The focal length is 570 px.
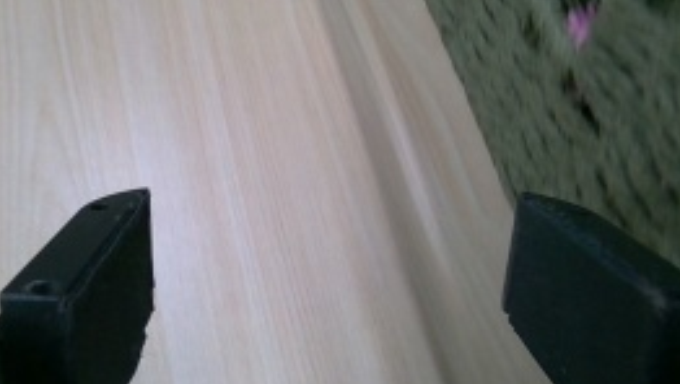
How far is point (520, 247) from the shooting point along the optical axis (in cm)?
10.2

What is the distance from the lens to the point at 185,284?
20.9cm

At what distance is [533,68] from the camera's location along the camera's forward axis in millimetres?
165

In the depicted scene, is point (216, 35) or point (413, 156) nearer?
point (413, 156)

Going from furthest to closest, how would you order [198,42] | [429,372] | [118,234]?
[198,42] > [429,372] > [118,234]

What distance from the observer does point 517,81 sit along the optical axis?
0.178 metres

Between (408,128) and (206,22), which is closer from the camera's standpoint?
(408,128)

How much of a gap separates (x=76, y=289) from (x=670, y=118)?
10.9 cm

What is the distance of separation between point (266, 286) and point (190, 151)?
64 millimetres

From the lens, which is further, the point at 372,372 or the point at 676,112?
the point at 372,372

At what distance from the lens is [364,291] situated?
0.675 ft

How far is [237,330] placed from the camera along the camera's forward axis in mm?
203

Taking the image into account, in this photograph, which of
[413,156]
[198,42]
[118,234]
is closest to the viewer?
[118,234]

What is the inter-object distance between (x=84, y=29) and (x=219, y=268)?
0.133 m

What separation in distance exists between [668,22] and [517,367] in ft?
0.411

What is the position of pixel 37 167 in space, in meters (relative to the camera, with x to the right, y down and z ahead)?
(-0.129, -0.011, 0.228)

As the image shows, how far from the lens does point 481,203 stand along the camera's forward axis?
21.3cm

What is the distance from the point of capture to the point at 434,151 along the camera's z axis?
8.69 inches

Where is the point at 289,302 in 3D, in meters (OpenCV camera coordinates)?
(-0.019, 0.040, 0.205)

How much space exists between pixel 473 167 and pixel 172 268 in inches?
4.73

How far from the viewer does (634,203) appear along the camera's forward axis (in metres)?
0.136

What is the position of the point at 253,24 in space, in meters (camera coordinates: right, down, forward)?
(-0.038, -0.074, 0.244)

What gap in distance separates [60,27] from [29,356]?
0.229 metres
